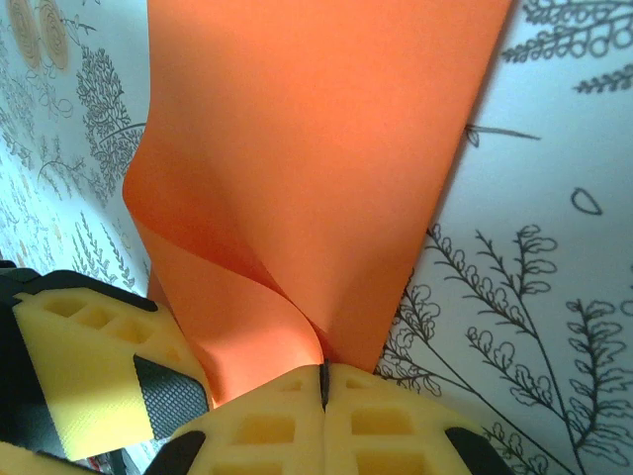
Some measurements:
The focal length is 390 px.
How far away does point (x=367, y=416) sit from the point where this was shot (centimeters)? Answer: 7.1 centimeters
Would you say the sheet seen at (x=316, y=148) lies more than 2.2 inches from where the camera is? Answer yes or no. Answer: yes
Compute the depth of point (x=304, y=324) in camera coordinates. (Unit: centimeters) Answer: 9.5 centimeters
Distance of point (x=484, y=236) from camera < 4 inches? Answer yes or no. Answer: yes
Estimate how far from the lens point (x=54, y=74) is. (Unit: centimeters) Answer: 17.3 centimeters
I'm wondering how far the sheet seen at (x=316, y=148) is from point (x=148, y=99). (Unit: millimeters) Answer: 75 millimeters
